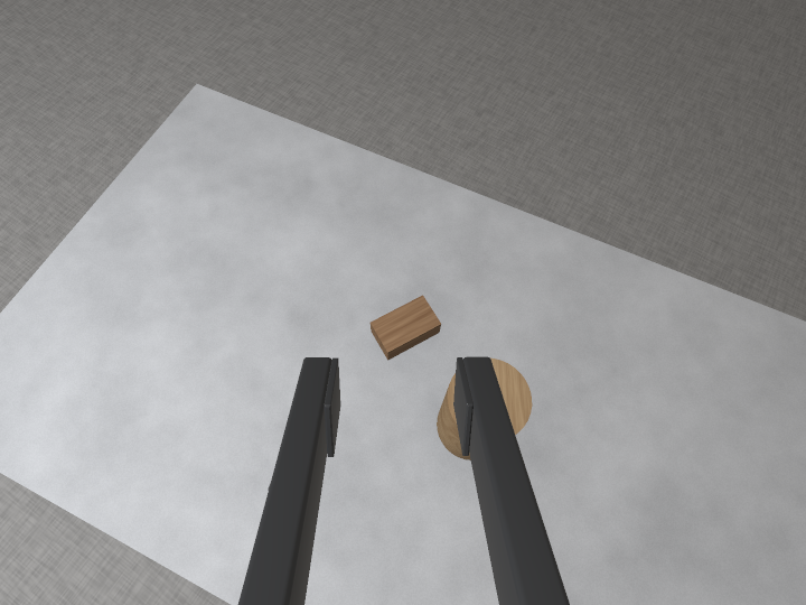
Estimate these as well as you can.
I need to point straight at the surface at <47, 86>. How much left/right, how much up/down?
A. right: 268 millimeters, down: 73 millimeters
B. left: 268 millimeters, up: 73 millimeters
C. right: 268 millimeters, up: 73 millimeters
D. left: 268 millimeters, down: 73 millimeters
B.
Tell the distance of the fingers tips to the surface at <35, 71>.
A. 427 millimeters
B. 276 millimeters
A.
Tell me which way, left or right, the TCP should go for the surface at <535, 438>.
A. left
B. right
B.
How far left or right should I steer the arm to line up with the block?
right: 7 millimeters
